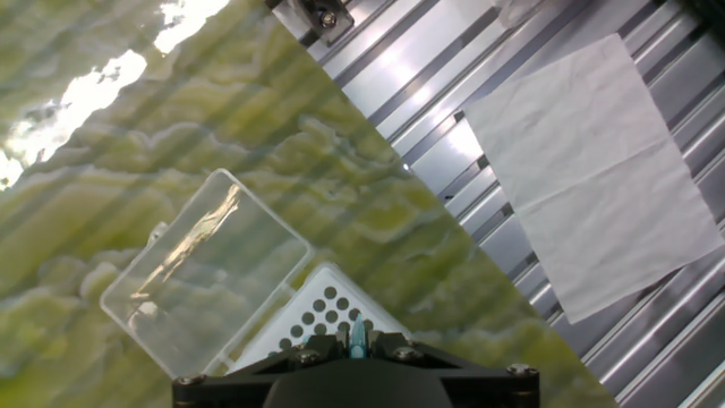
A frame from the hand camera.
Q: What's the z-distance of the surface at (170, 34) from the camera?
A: 381 mm
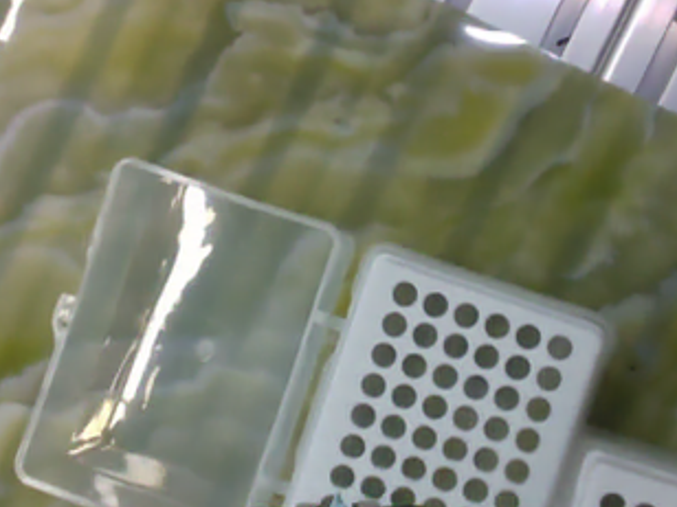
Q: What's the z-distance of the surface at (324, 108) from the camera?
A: 375 mm
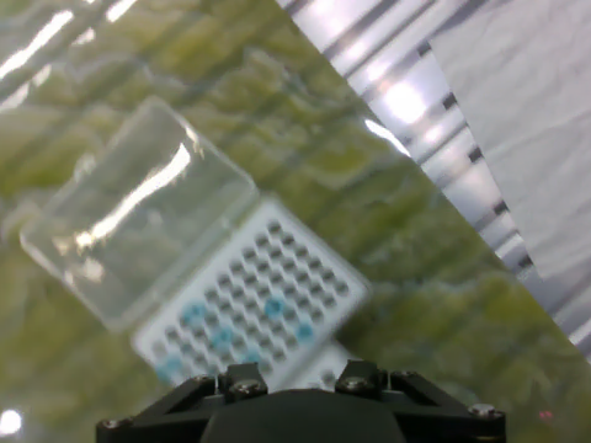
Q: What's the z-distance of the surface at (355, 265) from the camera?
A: 371 mm
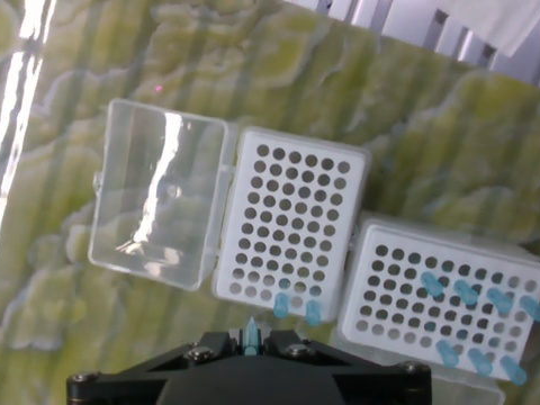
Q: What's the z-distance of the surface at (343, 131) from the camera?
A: 370 mm
